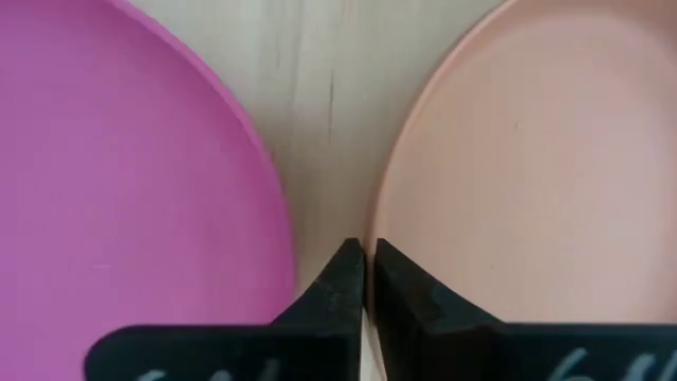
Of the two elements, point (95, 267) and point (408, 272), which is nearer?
point (408, 272)

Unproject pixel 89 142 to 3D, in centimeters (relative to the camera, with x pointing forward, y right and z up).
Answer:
(13.0, -9.3, 1.9)

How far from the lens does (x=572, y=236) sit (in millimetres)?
150

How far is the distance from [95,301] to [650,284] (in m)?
0.244

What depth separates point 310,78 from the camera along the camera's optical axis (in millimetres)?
139

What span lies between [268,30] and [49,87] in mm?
83

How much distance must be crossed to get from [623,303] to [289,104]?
17.6 cm

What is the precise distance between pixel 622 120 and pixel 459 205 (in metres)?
0.081

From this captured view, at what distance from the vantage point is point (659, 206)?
0.154m

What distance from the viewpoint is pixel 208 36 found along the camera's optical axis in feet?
0.428

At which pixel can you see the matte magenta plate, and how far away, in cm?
(128,180), 13.4 cm

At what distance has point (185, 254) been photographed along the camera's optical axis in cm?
14.1

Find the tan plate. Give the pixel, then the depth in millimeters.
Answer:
[529, 159], 139 millimeters

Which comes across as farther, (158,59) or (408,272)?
(158,59)

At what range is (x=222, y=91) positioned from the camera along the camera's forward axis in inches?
5.21

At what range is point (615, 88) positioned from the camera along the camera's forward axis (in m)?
0.139

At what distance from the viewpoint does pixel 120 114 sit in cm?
13.0

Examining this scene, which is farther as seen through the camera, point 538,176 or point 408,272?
point 538,176

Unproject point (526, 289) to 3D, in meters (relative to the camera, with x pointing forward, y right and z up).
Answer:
(0.148, 0.083, -0.042)
